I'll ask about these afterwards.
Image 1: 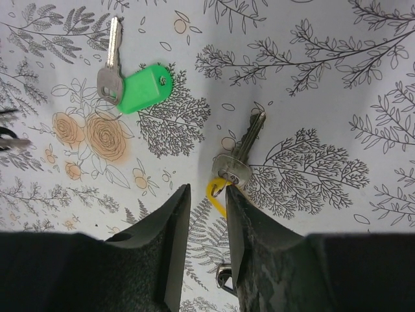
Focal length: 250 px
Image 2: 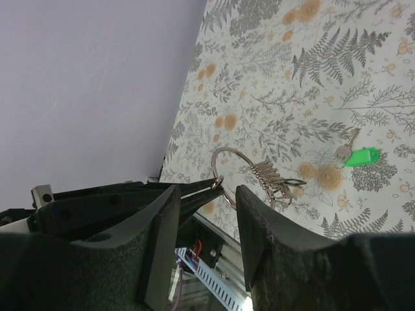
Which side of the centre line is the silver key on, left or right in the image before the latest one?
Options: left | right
left
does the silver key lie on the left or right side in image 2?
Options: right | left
right
